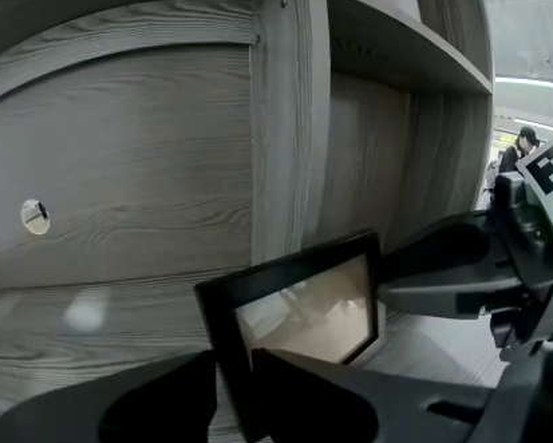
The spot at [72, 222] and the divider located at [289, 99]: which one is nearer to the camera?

divider located at [289, 99]

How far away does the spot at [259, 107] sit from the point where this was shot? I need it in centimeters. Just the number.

19.5

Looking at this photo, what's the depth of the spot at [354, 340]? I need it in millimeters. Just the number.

139

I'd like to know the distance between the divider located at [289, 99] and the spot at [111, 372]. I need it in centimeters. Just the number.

25.9

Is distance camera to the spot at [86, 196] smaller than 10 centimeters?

No

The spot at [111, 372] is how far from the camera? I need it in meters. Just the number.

0.105

